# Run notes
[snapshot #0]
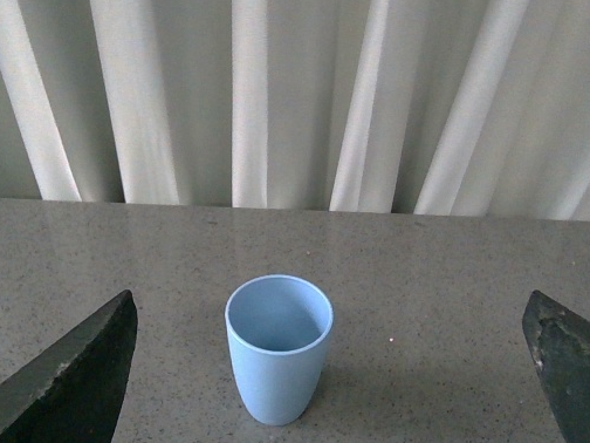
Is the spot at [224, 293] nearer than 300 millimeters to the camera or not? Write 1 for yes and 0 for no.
0
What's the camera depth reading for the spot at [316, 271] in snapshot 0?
I'd say 550 millimeters.
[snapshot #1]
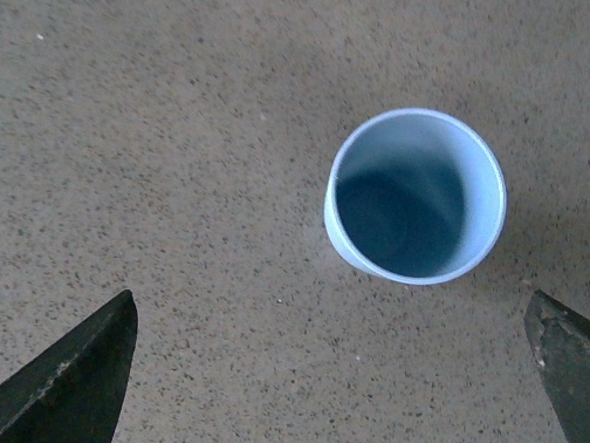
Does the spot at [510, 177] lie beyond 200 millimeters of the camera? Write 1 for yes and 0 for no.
1
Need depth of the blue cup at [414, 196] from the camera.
Depth: 293 millimeters.
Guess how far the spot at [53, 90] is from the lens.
314 millimeters from the camera.
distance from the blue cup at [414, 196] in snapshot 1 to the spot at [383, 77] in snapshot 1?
I get 94 millimeters.
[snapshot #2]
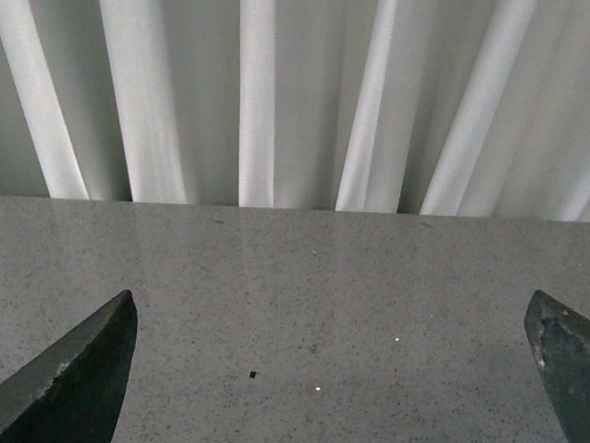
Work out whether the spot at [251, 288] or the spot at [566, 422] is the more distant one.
the spot at [251, 288]
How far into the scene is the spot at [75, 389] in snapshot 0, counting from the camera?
About 74 millimeters.
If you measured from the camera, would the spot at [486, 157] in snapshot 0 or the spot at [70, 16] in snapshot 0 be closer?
Closer: the spot at [70, 16] in snapshot 0
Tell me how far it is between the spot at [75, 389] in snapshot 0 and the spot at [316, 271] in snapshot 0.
~481 millimeters
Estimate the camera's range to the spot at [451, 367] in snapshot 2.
Around 442 millimeters.
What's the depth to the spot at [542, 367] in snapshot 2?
96 millimeters or so.
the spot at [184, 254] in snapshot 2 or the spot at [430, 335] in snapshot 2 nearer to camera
Closer: the spot at [430, 335] in snapshot 2
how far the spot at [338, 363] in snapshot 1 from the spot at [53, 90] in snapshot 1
Around 264 millimeters.
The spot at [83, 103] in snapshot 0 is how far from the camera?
Approximately 589 millimeters.
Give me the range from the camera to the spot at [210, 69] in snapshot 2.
Roughly 580 millimeters from the viewpoint.
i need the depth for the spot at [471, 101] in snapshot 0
Maybe 549 millimeters.
